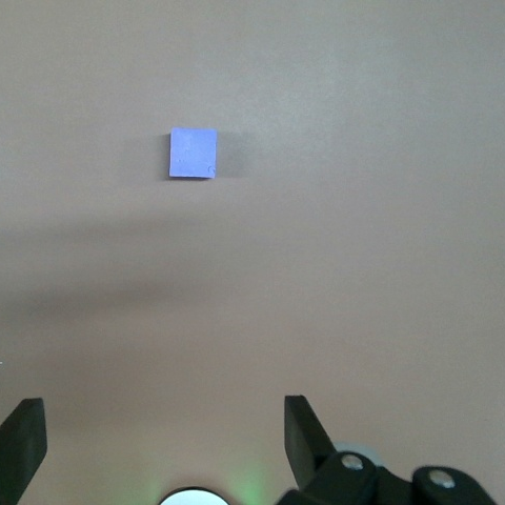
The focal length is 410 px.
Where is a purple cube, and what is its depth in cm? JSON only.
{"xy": [194, 144], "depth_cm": 52.9}
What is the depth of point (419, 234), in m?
0.605
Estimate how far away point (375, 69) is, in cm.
55.6
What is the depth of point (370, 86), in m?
0.561
